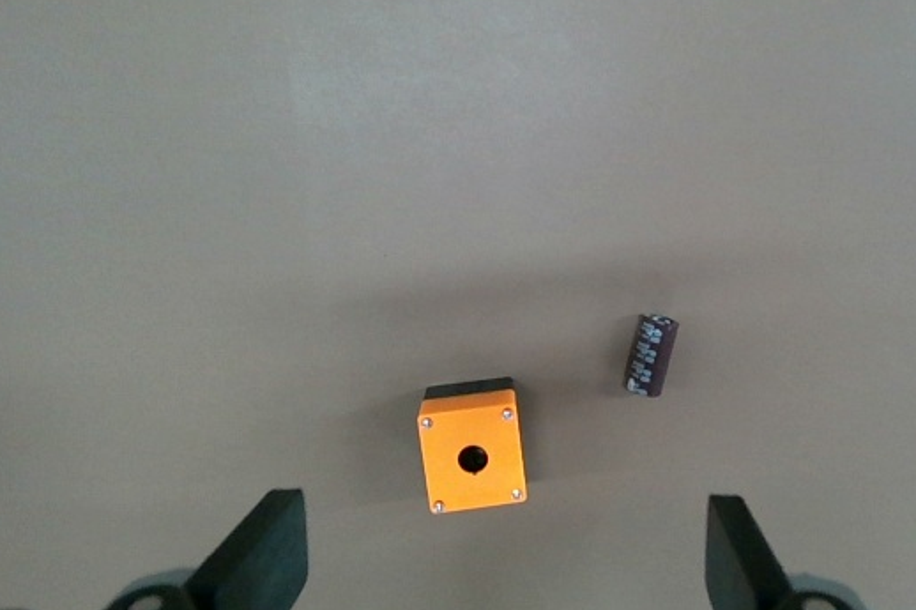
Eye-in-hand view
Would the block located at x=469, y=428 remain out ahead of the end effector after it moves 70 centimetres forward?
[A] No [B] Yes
A
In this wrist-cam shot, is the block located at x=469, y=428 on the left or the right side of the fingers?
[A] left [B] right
A
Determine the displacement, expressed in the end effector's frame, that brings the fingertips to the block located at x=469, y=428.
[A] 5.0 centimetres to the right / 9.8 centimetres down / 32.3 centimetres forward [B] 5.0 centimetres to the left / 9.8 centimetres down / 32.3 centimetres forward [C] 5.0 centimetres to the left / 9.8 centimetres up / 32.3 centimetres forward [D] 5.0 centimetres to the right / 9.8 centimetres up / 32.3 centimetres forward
B
